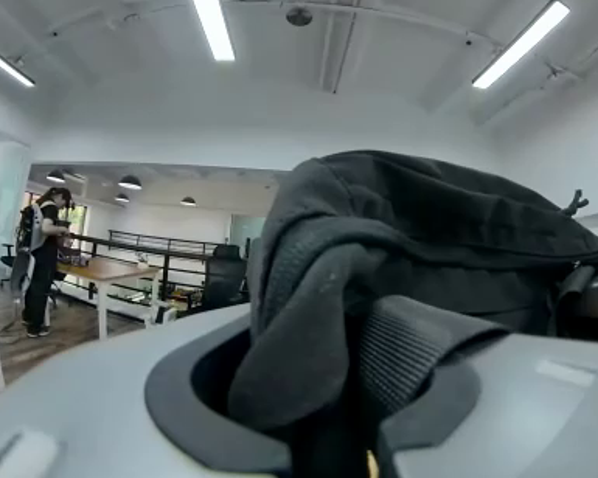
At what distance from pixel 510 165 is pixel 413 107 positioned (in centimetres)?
187.0

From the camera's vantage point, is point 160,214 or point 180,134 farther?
point 160,214

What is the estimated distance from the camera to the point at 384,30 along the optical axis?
6.173ft

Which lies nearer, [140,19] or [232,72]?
[140,19]

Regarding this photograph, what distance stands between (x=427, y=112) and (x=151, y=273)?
4.609 meters

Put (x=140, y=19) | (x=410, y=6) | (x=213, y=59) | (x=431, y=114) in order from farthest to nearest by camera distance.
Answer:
1. (x=431, y=114)
2. (x=213, y=59)
3. (x=140, y=19)
4. (x=410, y=6)

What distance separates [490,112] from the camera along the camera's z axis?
2708 millimetres

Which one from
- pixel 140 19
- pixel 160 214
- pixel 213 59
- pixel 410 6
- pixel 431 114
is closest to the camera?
pixel 410 6

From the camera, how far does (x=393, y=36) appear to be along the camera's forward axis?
1.947 meters

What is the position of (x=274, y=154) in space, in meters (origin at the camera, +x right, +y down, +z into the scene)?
(-0.347, -1.135, 3.004)

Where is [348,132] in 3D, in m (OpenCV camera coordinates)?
(0.710, -1.503, 3.040)

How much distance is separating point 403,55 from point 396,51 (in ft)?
0.356

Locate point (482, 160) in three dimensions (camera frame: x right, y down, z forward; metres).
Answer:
(3.016, -1.159, 3.055)

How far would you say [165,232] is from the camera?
17.416ft

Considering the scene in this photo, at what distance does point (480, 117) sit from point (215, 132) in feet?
14.142

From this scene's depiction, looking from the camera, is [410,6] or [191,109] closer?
[410,6]

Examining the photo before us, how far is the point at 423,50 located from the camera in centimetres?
205.9

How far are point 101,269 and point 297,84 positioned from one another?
3.542 meters

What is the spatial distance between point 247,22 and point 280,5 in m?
1.175

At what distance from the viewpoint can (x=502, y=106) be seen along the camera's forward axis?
244.4 cm

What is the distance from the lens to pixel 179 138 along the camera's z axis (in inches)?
117.04

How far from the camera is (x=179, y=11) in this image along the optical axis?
70.93 inches

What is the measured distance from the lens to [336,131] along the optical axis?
9.967 feet
